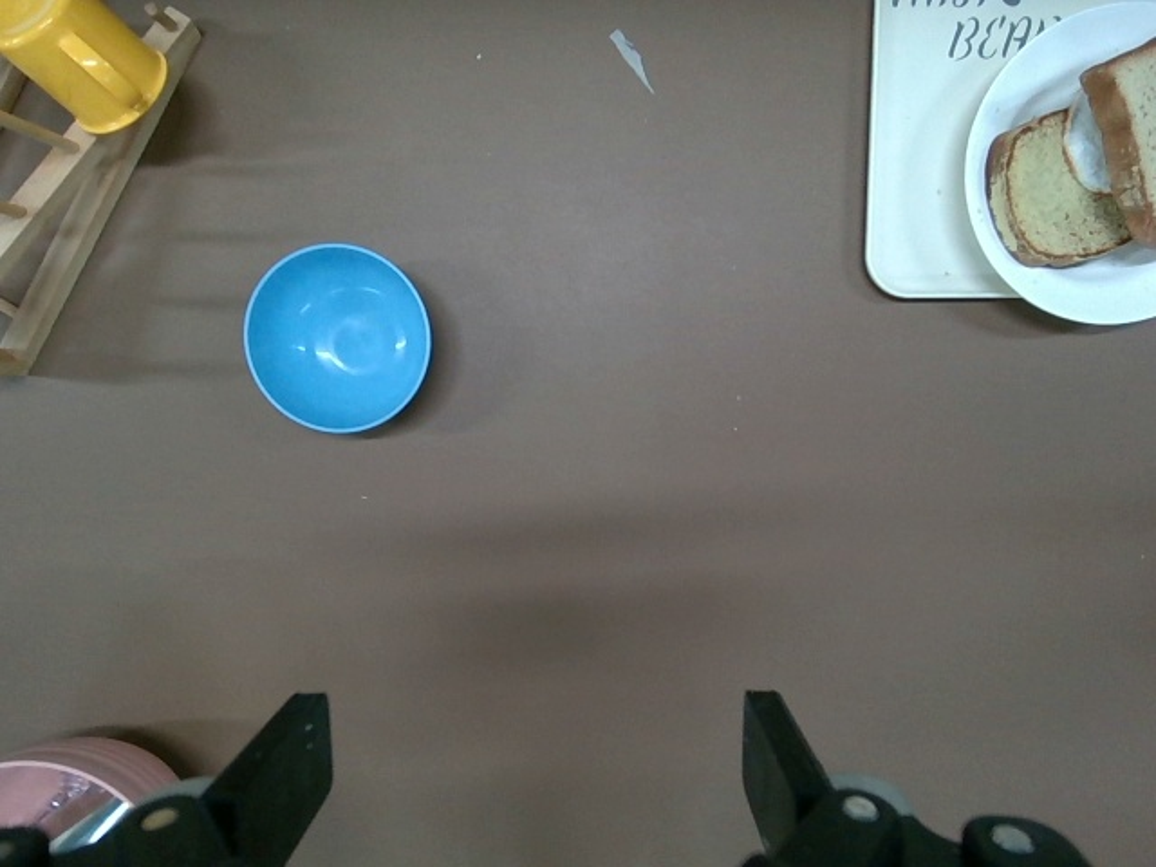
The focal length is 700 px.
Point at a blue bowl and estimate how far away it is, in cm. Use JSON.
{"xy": [335, 320], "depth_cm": 53.8}
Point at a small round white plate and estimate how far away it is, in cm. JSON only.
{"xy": [1109, 289], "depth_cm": 52.9}
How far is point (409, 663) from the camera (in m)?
0.581
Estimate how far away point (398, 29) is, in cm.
52.8
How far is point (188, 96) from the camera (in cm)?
53.3
